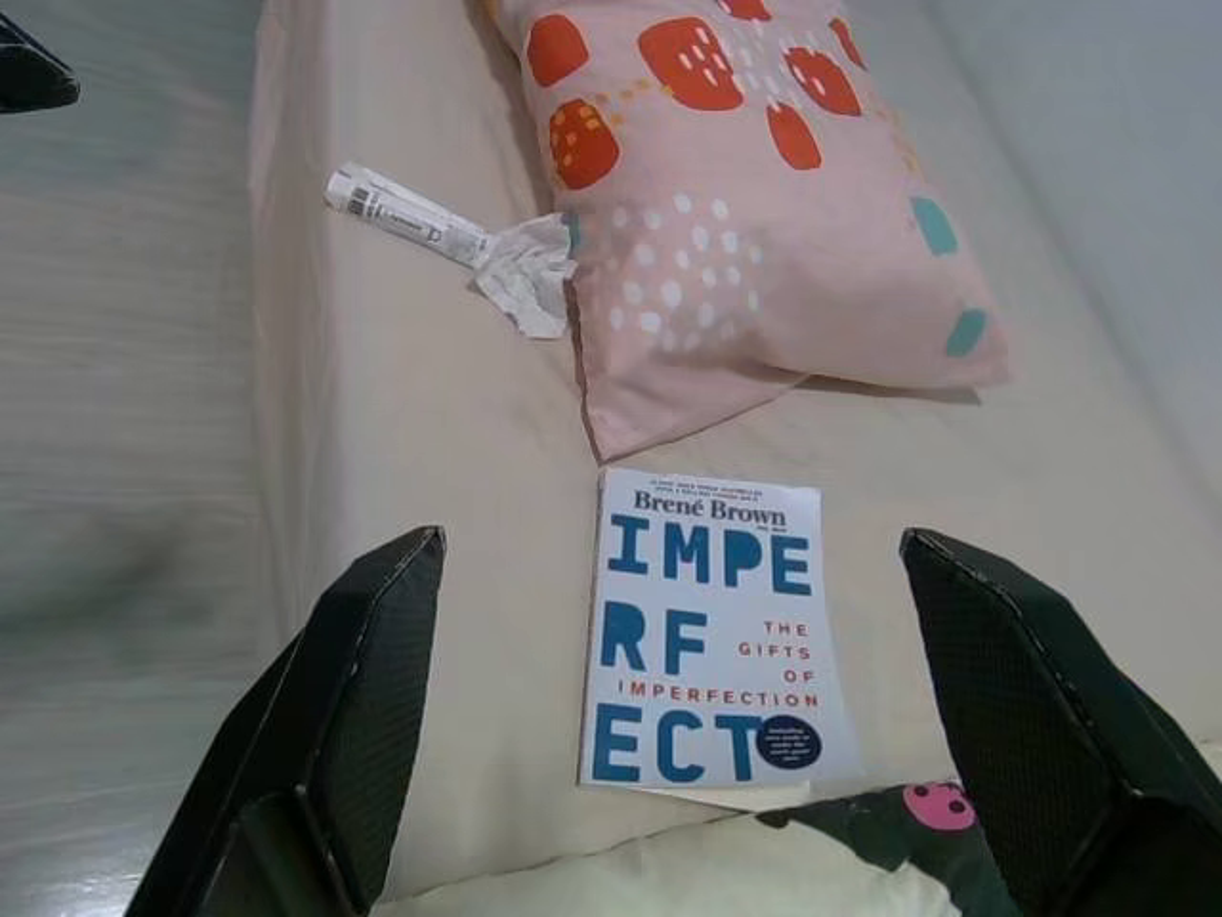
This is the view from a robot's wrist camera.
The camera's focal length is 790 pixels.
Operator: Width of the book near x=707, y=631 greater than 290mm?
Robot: No
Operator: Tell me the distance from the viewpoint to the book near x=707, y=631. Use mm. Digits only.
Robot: 481
